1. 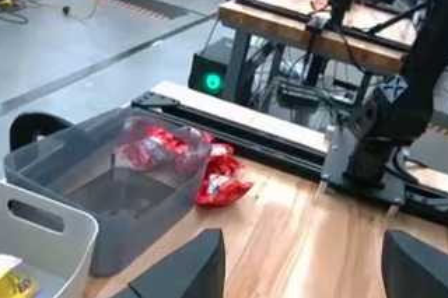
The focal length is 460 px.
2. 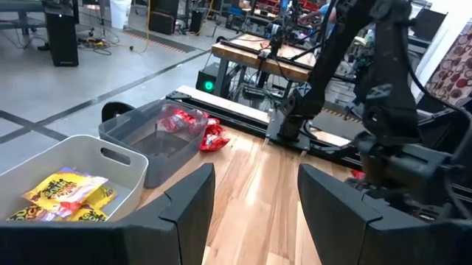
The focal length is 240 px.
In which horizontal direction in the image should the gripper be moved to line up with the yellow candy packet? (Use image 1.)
left
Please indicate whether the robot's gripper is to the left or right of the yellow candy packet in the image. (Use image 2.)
right
